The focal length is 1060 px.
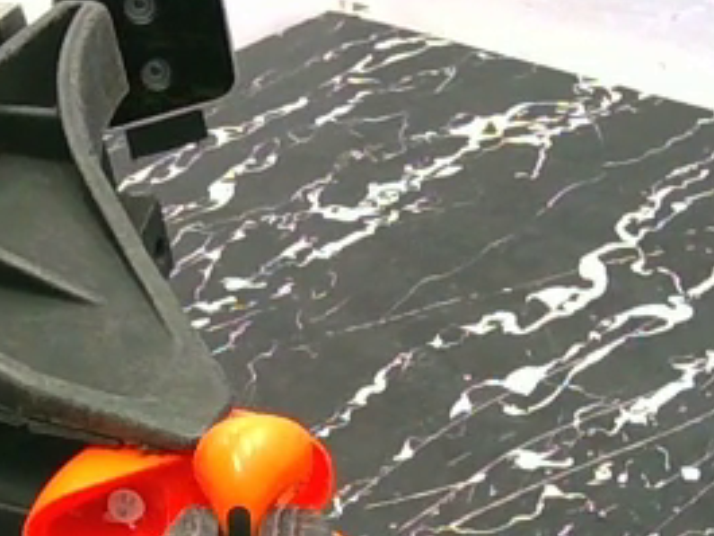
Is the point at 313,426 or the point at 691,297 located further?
the point at 691,297

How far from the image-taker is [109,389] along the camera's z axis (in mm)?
158

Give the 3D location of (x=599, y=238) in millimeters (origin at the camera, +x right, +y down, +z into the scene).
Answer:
(115, -13, 516)

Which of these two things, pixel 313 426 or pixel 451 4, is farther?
pixel 451 4

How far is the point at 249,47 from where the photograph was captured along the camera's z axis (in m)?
0.807

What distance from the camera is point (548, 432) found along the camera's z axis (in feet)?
1.315

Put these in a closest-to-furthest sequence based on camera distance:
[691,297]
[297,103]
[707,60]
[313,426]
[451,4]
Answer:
[313,426], [691,297], [707,60], [297,103], [451,4]

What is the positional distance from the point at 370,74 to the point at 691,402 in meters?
0.388

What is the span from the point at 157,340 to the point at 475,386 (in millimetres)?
279

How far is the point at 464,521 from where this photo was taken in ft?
1.200

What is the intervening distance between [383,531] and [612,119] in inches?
13.51

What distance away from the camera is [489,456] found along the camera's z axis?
392mm

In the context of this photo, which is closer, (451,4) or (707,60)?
(707,60)

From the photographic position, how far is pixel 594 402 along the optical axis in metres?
0.414

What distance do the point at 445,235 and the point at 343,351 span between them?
103mm

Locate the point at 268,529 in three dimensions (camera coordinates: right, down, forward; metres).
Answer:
(-0.011, 0.033, 0.131)

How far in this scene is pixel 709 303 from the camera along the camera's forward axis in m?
0.462

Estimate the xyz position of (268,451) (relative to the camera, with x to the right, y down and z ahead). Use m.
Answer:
(-0.012, 0.025, 0.140)

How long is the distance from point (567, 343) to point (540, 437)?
0.205 ft

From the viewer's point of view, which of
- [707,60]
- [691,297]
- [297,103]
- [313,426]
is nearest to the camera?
[313,426]

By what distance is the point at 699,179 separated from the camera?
55.6 cm

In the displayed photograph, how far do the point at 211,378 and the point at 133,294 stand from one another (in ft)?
0.083

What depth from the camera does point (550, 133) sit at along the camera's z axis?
620 mm
